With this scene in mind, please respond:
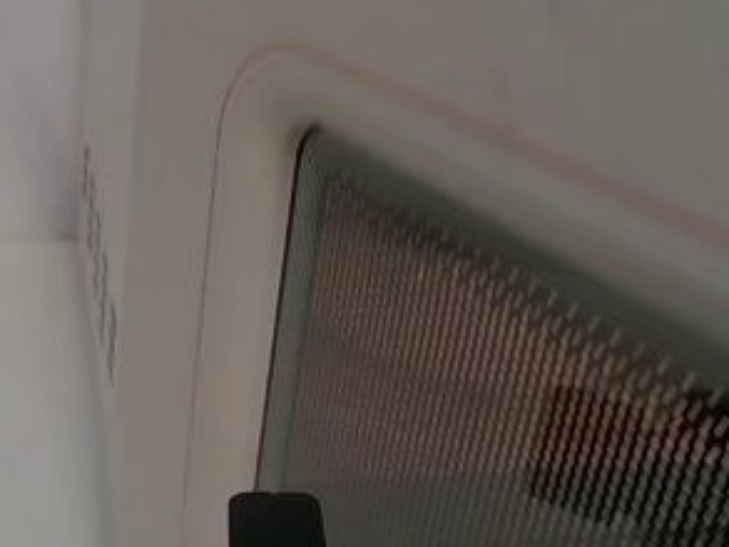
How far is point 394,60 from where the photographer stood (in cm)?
17.5

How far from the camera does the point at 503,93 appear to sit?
154 mm

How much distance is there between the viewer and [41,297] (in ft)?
1.663

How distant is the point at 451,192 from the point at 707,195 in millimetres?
53

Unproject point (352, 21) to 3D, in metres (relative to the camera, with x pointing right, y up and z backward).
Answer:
(-0.002, 0.047, -0.182)

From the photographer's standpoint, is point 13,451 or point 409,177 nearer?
point 409,177

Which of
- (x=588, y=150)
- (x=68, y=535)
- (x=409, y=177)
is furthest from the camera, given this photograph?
(x=68, y=535)

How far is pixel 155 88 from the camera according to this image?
23.1 centimetres

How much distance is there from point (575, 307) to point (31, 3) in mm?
413

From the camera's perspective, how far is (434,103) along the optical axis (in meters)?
0.168

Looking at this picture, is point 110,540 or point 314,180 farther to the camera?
point 110,540

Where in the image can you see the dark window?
[603, 443]

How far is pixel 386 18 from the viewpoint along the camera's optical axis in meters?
0.174

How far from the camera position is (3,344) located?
46.3 cm

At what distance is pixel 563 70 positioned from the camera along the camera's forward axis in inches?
5.66

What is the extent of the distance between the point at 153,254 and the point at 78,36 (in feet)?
0.995

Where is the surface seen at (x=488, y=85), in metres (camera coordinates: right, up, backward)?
(0.019, 0.029, -0.157)

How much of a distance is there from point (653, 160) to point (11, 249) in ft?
1.543
